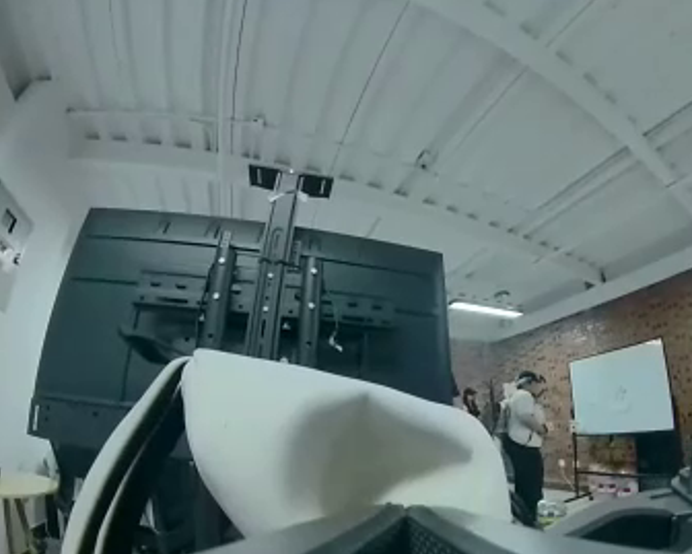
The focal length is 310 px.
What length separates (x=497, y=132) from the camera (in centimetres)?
215.0

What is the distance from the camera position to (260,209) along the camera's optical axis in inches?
122.86

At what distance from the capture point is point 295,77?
6.362 ft

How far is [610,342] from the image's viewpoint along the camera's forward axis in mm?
3185

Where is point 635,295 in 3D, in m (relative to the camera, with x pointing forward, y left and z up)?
(3.000, -3.704, -0.049)

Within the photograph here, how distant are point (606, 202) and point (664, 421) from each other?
91.19 inches

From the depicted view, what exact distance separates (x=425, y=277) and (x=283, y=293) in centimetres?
51.1

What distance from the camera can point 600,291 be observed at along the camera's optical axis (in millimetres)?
3524

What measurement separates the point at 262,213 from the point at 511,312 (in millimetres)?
3712

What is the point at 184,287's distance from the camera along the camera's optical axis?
797 mm

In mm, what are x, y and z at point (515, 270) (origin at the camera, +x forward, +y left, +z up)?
(4006, -2368, 165)

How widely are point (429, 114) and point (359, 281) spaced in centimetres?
171.2

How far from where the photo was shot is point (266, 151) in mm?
2503

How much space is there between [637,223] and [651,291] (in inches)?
39.00

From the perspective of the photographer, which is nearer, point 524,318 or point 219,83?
point 219,83

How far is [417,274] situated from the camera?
1.071m

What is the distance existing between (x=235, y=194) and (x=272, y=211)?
2.224 meters

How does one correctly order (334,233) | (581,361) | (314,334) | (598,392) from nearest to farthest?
1. (314,334)
2. (334,233)
3. (598,392)
4. (581,361)

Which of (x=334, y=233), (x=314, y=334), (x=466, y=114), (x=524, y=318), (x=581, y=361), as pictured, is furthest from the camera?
(x=524, y=318)

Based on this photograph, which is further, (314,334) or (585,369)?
(585,369)

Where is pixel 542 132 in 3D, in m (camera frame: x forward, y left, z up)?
(2.049, -1.419, 1.174)

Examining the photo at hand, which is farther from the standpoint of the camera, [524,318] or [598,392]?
[524,318]

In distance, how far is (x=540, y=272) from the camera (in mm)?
3962
